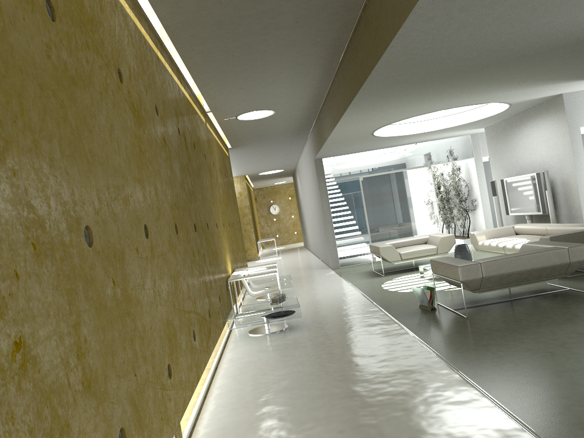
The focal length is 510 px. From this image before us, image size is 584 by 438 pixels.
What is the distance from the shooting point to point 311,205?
51.0 feet

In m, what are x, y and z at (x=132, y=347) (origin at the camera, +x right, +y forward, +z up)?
(-0.81, 2.55, -0.64)

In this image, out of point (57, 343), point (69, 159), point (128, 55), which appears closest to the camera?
point (57, 343)

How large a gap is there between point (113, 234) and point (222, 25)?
9.75 ft

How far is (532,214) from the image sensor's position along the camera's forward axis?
966 centimetres

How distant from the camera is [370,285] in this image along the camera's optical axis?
347 inches

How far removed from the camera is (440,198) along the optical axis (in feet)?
45.3

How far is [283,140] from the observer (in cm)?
1246

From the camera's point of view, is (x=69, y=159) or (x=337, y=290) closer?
(x=69, y=159)

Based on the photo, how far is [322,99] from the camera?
8660 mm

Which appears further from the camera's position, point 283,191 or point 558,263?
point 283,191

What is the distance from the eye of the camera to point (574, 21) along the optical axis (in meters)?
4.50

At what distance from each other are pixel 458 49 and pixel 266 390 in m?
3.57

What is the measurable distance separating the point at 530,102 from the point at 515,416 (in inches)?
289

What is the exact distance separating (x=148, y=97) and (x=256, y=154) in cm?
1028

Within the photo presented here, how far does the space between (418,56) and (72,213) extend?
3762mm

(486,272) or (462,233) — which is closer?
(486,272)

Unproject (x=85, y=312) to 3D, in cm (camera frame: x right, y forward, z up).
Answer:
(-83, 204, -38)

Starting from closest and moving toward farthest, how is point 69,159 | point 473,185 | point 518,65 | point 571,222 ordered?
point 69,159
point 518,65
point 571,222
point 473,185

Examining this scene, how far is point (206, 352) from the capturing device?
15.3 feet

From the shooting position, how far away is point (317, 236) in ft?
49.1

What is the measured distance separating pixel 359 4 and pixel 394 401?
3588mm

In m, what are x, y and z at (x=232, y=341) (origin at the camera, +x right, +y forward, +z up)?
(-0.73, 6.23, -1.51)
